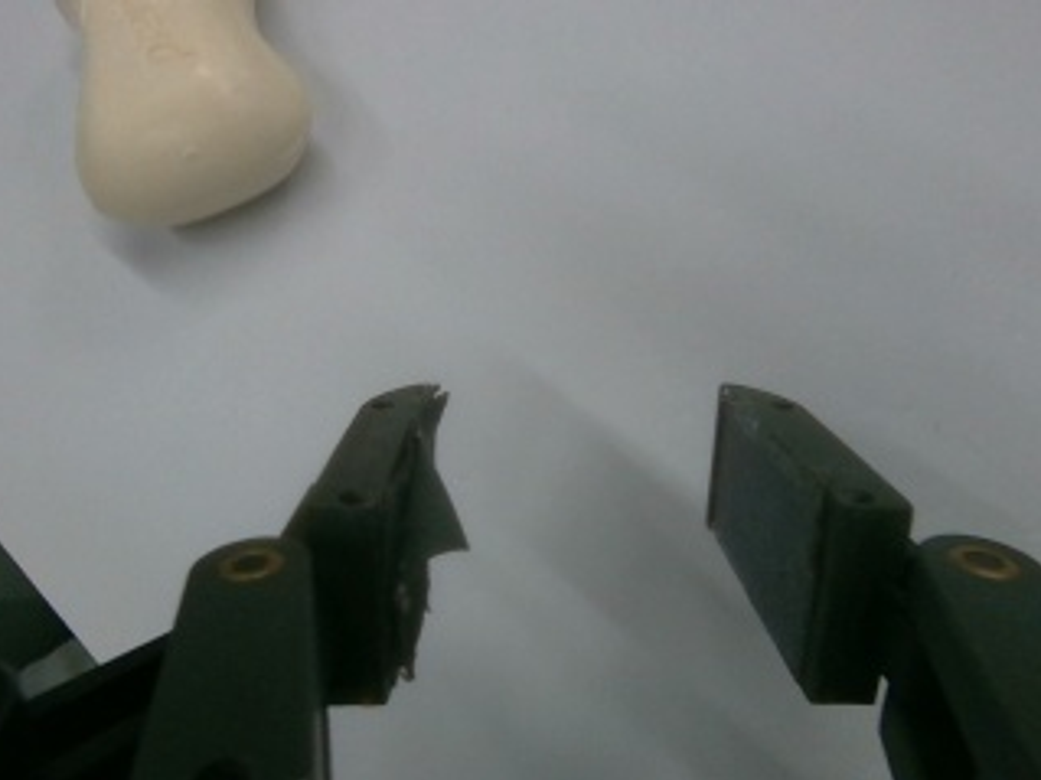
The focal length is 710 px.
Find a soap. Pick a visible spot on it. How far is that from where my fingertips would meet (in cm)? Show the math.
Where the fingertips would meet: pixel (567, 432), depth ≈ 11.2 cm
Soap: pixel (181, 112), depth ≈ 14.1 cm
Forward = object depth - fingertip depth = 14.1 - 11.2 = 2.9 cm
Right of the fingertips ≈ -7.5 cm
Down from the fingertips ≈ -6.2 cm
Total distance = √(forward² + right² + down²) = √(2.9² + (-7.5)² + (-6.2)²) = 10.2 cm
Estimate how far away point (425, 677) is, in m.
0.125
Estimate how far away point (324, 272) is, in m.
0.159
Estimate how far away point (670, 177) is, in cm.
15.9
